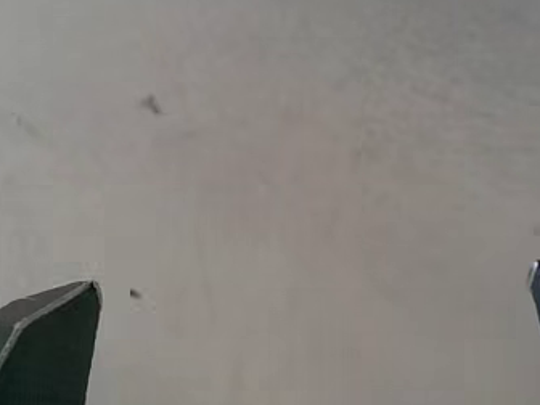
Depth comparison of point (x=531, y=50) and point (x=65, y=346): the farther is point (x=531, y=50).
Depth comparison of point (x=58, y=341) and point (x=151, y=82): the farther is point (x=151, y=82).
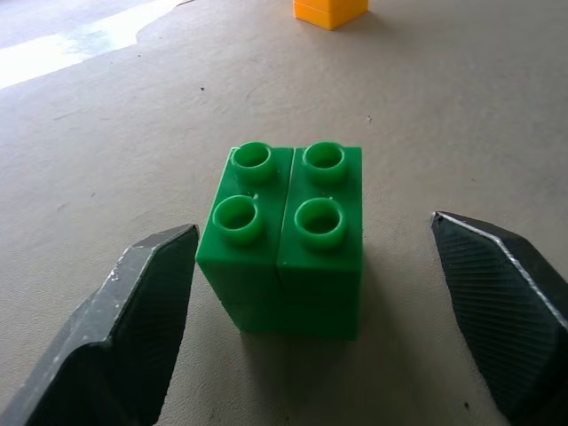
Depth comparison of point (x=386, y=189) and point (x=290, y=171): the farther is point (x=386, y=189).
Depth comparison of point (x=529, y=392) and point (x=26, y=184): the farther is point (x=26, y=184).
